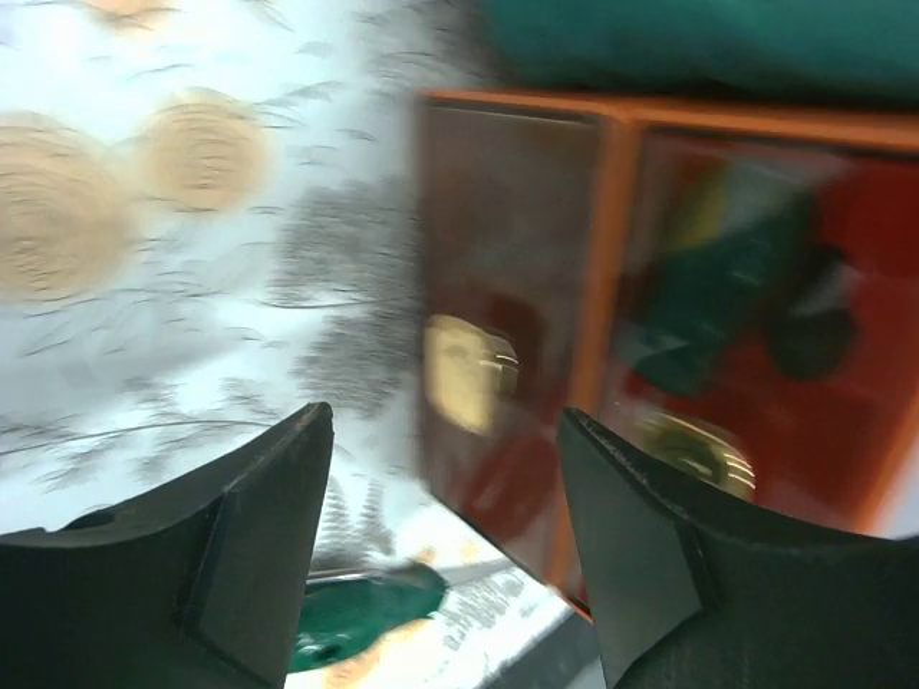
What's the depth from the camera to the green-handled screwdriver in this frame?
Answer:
215 millimeters.
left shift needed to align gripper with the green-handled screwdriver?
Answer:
Yes.
